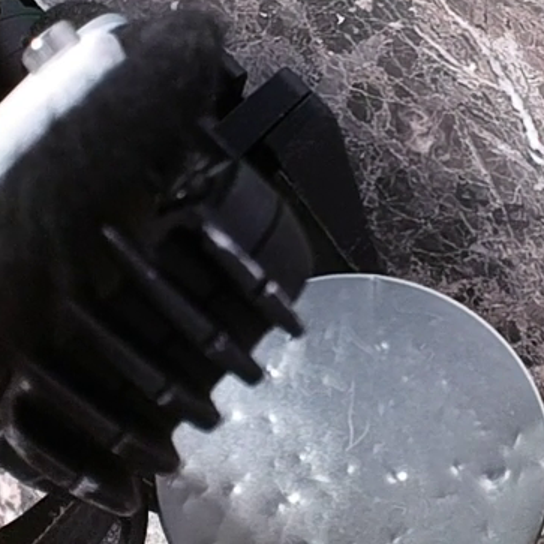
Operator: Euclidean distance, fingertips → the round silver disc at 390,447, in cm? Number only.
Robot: 1.1
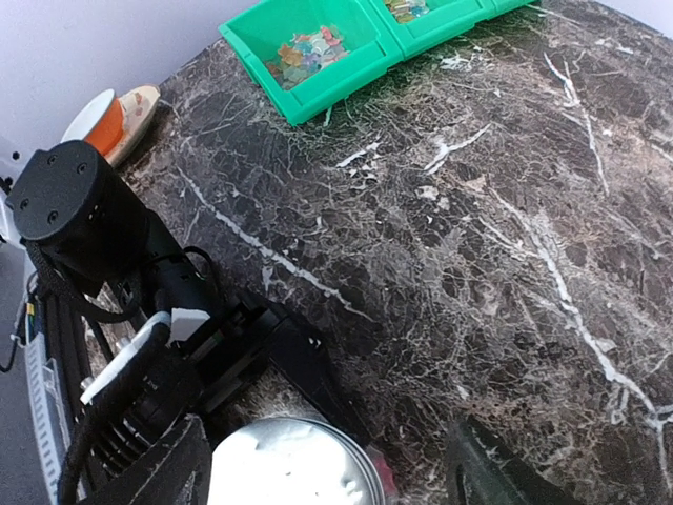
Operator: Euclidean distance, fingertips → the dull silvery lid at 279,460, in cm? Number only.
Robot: 5.8
